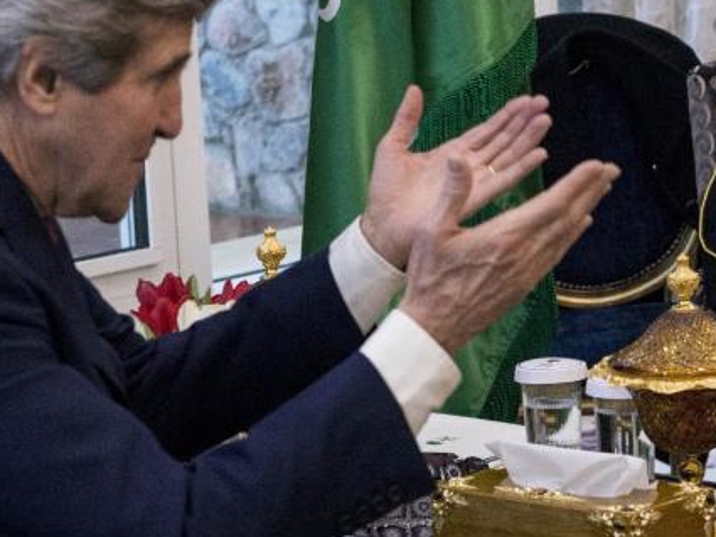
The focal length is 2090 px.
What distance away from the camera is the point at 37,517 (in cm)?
164

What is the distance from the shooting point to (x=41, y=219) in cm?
185

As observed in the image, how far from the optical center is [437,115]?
421 cm

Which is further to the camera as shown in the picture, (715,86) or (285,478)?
(715,86)

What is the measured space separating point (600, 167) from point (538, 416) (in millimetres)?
954

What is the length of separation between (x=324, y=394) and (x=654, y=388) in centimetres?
77

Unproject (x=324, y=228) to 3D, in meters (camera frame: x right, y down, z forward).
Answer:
(-0.07, -0.08, 4.17)

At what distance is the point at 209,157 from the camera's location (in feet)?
23.5

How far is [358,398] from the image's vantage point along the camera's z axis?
1748 mm

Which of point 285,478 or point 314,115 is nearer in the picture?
point 285,478

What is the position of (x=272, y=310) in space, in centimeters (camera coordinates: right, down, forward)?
(-9, 4, 217)

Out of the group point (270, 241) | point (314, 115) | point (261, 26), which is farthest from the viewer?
point (261, 26)

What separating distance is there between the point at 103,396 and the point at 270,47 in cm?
497

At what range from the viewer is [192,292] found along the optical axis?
3.42 m

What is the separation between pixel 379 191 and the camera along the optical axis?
7.08 ft

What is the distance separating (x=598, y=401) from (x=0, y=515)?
128 centimetres

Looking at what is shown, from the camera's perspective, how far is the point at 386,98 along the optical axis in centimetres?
416

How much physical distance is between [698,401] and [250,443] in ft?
2.79

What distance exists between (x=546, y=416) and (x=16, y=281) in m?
1.25

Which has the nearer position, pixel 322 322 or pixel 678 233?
pixel 322 322

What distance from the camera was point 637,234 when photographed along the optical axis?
4662 mm

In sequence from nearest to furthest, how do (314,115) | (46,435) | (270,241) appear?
(46,435), (270,241), (314,115)

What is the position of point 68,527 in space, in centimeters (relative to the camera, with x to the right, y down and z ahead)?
(-22, 20, 164)
